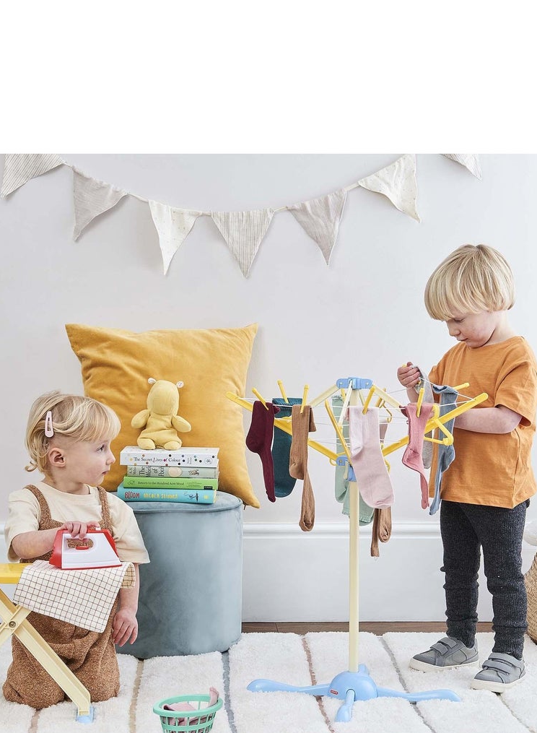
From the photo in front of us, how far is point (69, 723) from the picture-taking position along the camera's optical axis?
150 cm

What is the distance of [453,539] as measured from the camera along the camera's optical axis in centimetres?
189

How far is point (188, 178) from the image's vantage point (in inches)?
91.6

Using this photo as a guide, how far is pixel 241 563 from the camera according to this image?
201 cm

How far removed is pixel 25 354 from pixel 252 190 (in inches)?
35.1

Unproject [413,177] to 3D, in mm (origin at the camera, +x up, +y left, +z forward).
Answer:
(609, -466, 2333)

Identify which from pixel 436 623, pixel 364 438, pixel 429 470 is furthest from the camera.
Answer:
pixel 436 623

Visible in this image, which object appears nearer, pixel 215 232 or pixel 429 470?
pixel 429 470

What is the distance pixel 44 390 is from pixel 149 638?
0.85m

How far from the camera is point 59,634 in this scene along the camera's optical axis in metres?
1.62

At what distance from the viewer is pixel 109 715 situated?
1.55 metres

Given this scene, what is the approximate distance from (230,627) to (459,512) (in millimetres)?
684

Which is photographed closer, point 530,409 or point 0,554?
point 530,409

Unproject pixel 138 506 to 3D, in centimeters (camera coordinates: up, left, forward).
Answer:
(-37, 34, 191)

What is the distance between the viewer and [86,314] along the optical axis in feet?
7.56

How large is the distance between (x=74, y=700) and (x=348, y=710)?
57 centimetres

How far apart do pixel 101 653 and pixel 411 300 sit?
139 centimetres

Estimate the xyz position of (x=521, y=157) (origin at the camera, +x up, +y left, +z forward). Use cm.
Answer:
(68, -82, 235)

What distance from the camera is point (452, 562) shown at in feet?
6.21

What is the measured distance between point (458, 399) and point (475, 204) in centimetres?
82

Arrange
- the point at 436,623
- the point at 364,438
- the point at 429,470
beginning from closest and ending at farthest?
the point at 364,438 → the point at 429,470 → the point at 436,623

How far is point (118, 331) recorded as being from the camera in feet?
7.20
